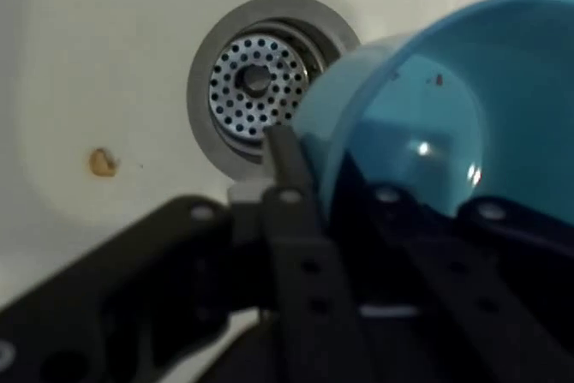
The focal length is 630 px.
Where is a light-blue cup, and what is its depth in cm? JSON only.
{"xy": [523, 104], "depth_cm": 18.2}
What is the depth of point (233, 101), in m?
0.35
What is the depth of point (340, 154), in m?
0.14
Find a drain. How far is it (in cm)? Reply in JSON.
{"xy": [277, 40], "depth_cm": 35.7}
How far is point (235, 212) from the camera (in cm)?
12.9
